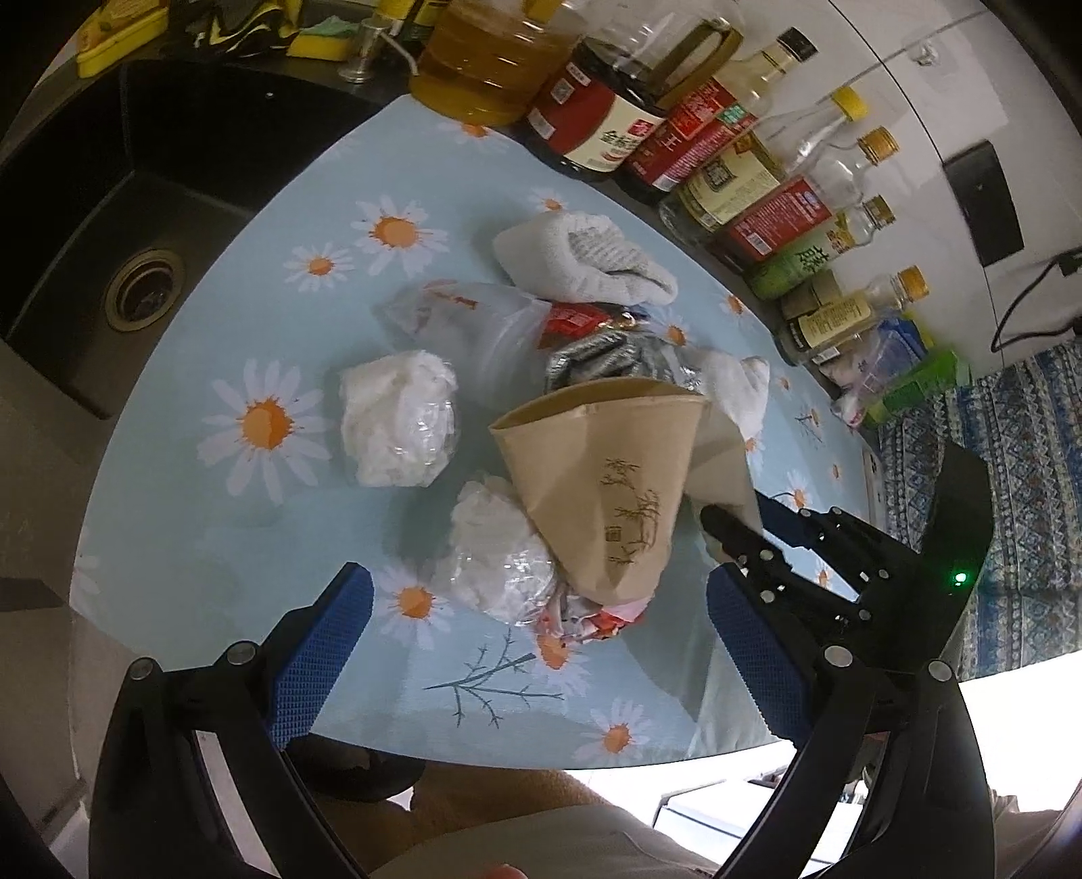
### To grasp the brown paper bag, what opening width is needed?
A) 0.07 m B) 0.04 m
A

### What's the distance from my viewpoint to the counter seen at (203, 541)?
A) 0.13 m B) 0.27 m
A

